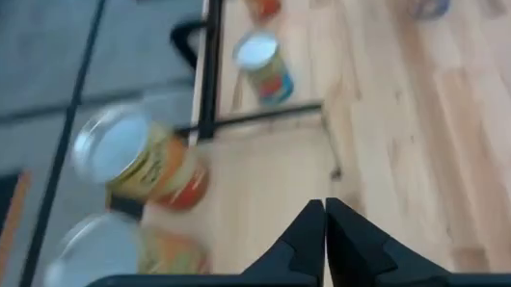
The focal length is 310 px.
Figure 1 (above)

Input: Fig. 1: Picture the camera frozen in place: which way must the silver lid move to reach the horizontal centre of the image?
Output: right
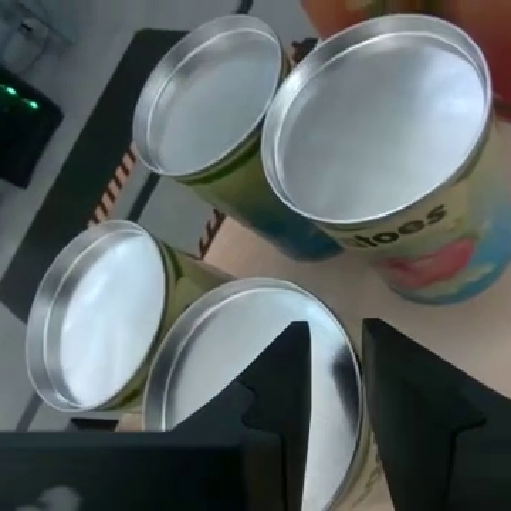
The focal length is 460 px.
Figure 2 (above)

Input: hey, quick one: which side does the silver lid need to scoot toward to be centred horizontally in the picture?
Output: left
